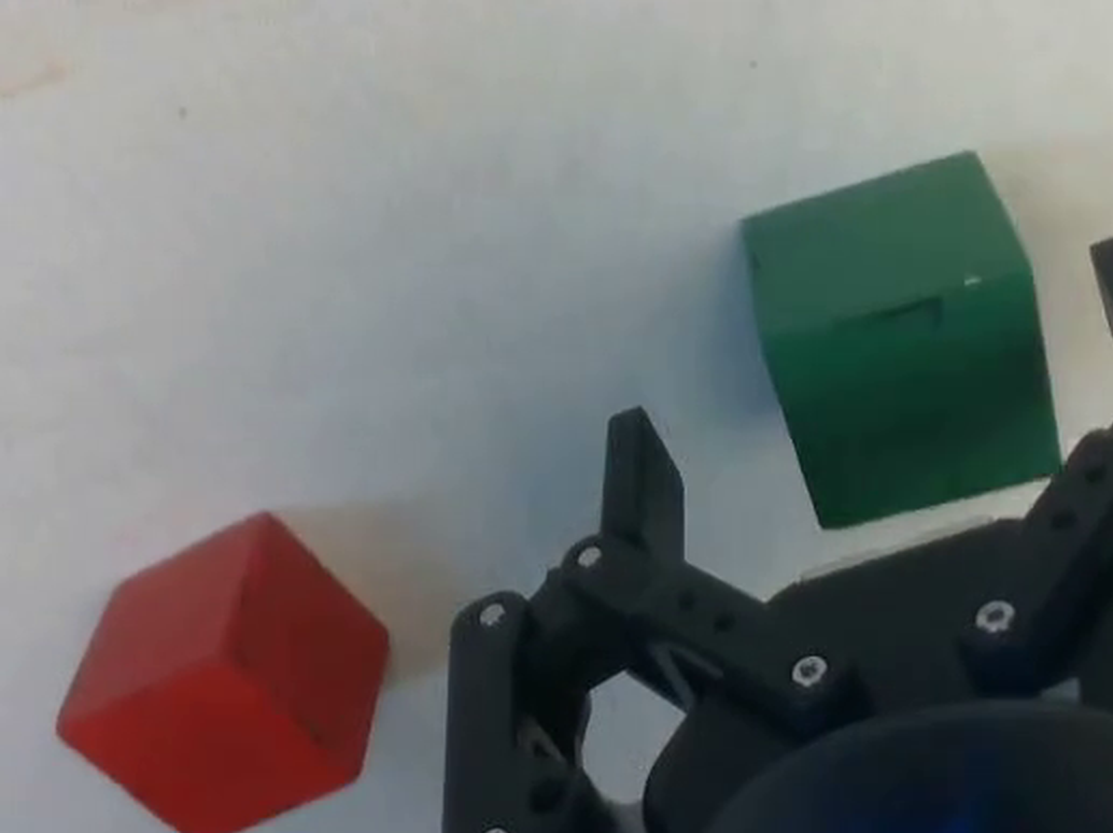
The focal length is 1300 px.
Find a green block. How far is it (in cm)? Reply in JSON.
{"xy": [892, 283], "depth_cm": 23.8}
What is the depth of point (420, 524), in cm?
32.2
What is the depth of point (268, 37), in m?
0.250
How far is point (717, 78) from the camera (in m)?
0.257
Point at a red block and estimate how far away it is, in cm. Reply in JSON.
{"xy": [222, 696], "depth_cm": 28.4}
